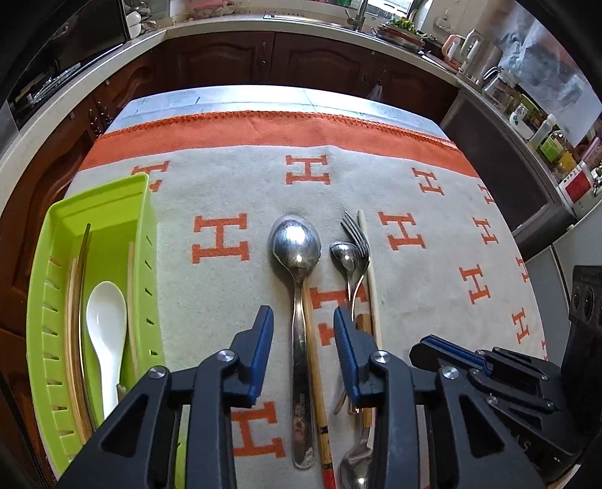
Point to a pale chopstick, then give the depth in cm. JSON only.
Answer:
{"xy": [371, 271], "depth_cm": 18.4}

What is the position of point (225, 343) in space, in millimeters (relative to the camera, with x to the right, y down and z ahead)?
(-50, 59, 142)

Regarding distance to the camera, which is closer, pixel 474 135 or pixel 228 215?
pixel 228 215

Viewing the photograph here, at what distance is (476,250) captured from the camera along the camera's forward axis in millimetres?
231

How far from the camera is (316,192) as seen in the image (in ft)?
0.712

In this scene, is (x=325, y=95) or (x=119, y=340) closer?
(x=119, y=340)

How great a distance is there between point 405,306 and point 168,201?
228 millimetres

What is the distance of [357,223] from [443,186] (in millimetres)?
180

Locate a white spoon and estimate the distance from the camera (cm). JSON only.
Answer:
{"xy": [105, 320], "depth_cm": 12.1}

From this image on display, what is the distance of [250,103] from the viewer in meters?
0.289

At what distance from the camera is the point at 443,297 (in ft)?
0.621

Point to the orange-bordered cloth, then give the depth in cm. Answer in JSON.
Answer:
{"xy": [263, 188], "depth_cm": 20.8}

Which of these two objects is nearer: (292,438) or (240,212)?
(292,438)

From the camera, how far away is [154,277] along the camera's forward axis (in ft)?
0.487

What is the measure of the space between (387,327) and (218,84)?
821 millimetres

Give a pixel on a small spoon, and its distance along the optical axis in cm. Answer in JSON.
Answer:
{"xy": [346, 260], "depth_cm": 18.3}

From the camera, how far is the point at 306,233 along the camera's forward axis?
18.3 cm

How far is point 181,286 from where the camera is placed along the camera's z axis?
0.154 m

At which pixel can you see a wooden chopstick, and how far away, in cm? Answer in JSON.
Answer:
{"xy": [318, 391], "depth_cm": 13.3}

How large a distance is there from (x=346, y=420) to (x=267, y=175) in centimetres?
22.1

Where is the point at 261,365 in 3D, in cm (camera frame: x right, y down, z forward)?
(-1.4, 4.2, 8.0)

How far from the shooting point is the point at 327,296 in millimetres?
171

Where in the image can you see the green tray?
[41,286]
